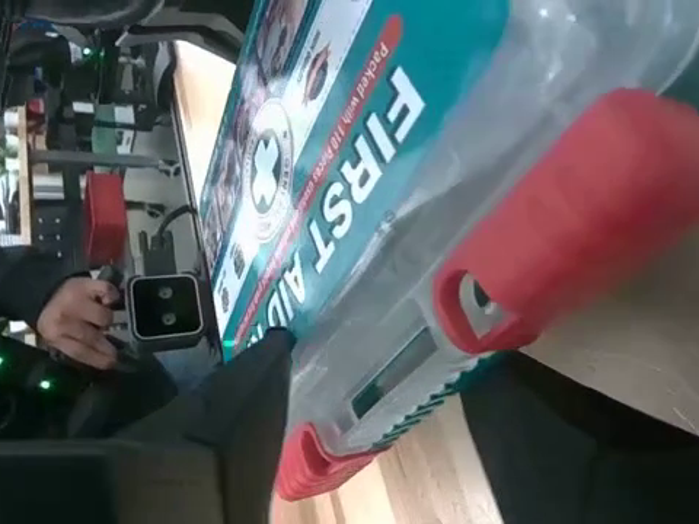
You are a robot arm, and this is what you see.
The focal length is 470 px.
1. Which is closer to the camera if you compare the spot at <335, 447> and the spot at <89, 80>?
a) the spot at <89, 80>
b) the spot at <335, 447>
b
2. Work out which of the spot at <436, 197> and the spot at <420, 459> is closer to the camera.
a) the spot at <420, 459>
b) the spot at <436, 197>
b
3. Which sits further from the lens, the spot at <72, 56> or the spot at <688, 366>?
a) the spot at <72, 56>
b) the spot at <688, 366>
a
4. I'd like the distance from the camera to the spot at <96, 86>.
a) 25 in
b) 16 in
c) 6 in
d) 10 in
a
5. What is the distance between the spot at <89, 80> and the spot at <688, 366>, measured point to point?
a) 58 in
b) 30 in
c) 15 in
b
